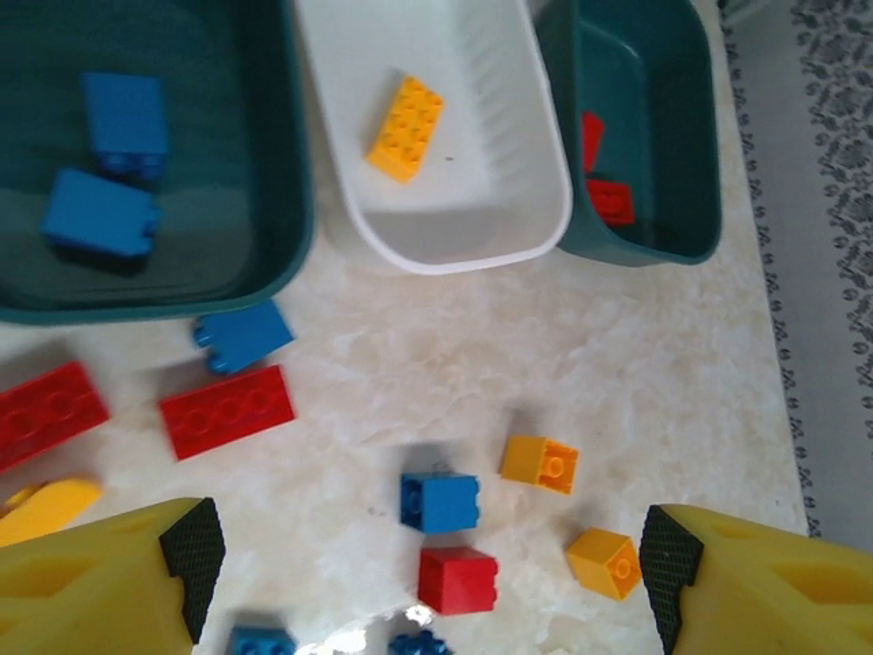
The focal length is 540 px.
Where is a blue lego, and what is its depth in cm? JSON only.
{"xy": [126, 103], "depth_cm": 25.8}
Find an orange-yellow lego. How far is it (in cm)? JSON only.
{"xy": [401, 143], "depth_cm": 34.8}
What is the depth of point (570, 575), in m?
0.402
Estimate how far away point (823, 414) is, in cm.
61.7
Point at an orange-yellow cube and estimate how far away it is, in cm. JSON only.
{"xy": [604, 562], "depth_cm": 36.6}
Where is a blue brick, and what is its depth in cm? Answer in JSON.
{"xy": [438, 501], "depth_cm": 32.0}
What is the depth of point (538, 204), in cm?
37.2
